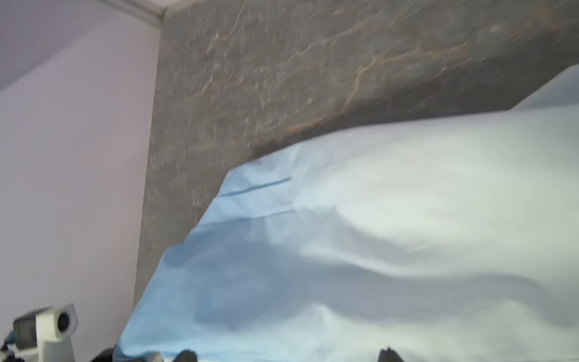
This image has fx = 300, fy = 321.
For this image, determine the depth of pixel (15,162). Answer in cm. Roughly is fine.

53 centimeters.

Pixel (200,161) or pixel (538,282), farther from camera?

Pixel (200,161).

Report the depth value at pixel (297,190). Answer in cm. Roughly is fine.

28 centimeters.

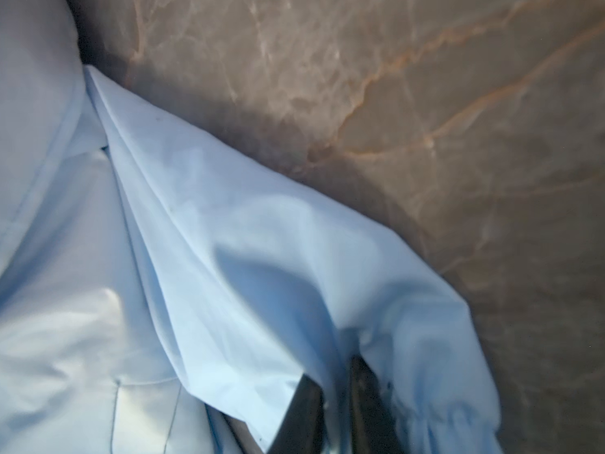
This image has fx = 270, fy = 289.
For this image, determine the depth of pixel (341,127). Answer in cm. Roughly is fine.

7 centimeters.

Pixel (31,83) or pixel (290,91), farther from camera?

Pixel (31,83).

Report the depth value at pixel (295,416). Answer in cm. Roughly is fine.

7 centimeters.

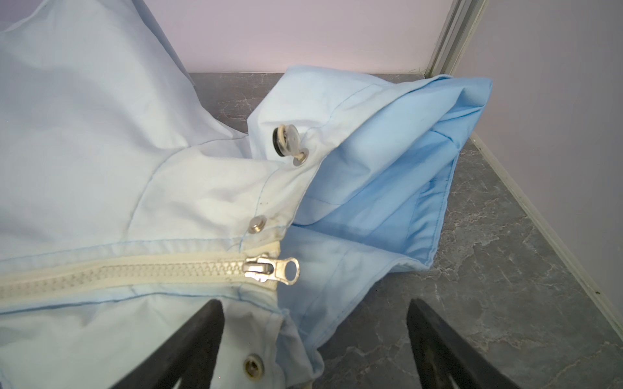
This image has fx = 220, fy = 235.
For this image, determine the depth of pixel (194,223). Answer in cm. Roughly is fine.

11 centimeters.

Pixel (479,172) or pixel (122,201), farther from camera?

Pixel (479,172).

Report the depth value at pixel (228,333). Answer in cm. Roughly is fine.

9 centimeters.

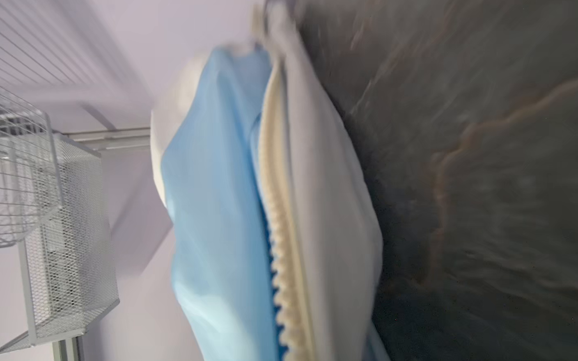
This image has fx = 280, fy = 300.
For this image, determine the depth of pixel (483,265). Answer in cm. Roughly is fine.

7 centimeters.

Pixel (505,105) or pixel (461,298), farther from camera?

Pixel (461,298).

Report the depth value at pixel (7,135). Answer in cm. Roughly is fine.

38 centimeters.

